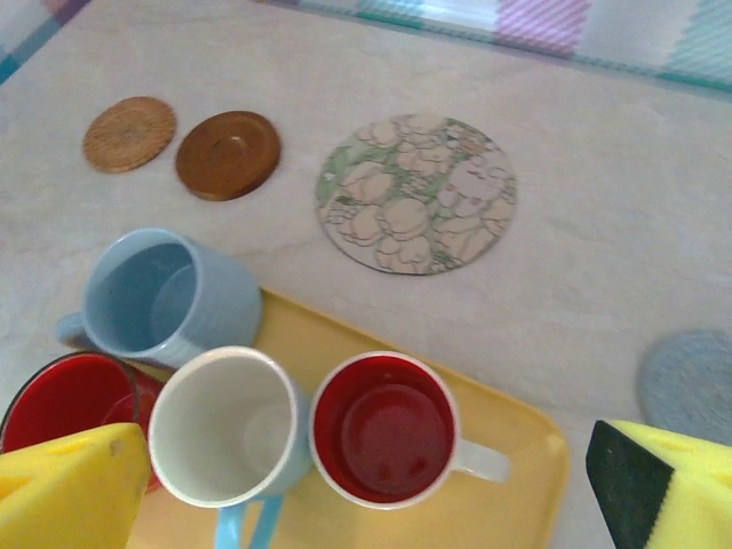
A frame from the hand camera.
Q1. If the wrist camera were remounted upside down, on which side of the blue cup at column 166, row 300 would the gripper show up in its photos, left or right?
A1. left

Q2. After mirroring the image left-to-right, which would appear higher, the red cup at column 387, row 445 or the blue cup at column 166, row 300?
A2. the blue cup

